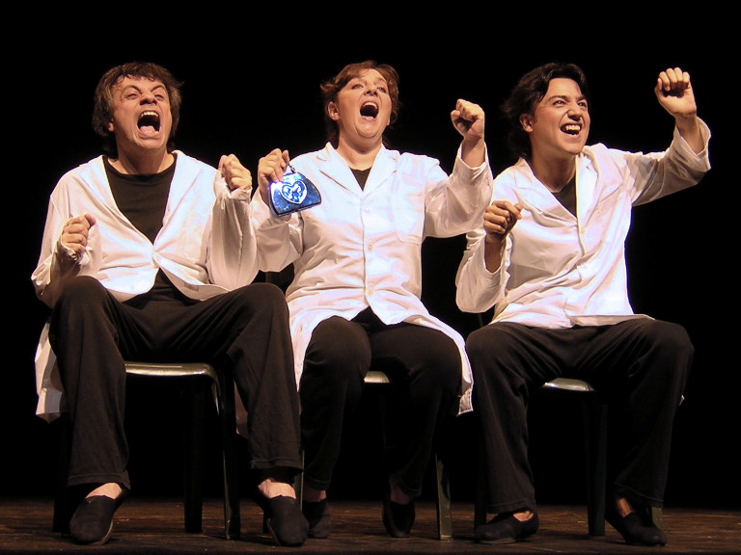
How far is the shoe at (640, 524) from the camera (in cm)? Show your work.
Opposite edges: (607, 521), (662, 528)
Physical size across the line of sight ≈ 14.5 cm
Size in the image = √((662 - 607)² + (528 - 521)²) = 55 px
Focal length ≈ 1240 px
Distance from the camera = focal length · physical size / size in the image = 1240 · 14.5 / 55 = 326.9 cm
